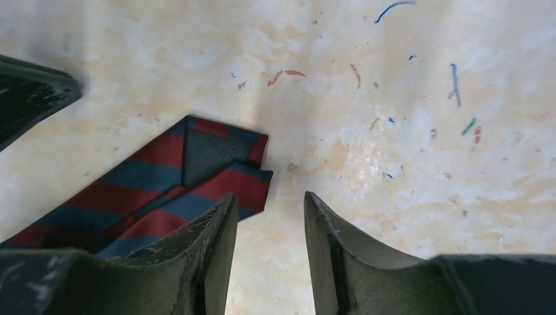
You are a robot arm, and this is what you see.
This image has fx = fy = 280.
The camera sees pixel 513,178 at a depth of 167 mm.
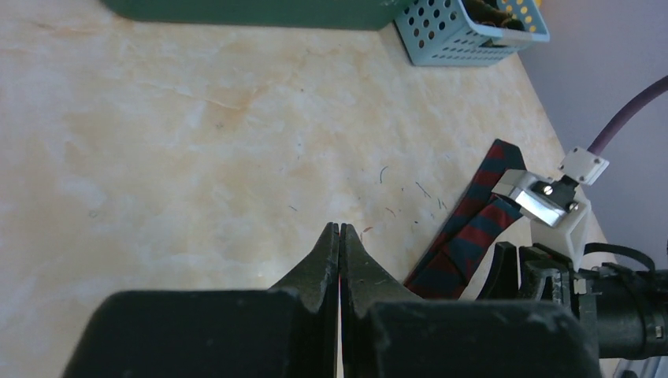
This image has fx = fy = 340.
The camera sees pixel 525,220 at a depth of 445 mm.
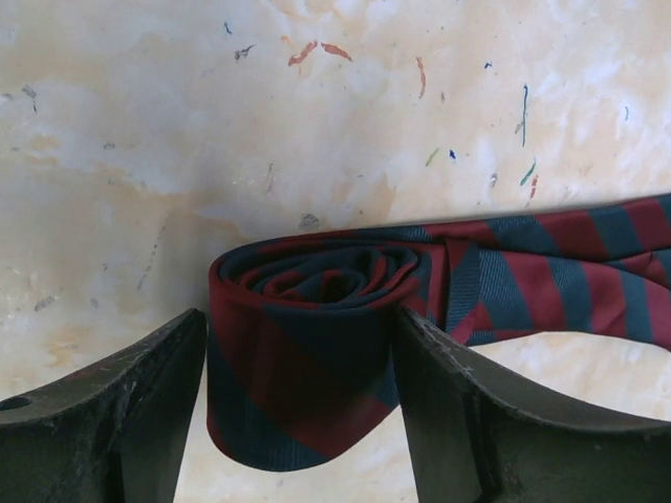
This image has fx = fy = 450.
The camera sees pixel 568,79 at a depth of 197 mm.
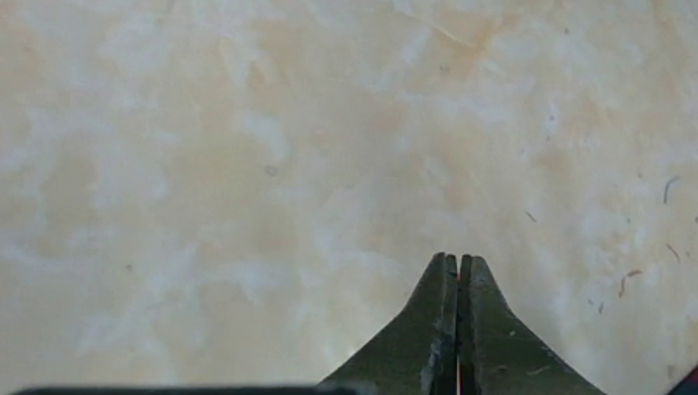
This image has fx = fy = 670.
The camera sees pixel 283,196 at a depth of 279 mm.
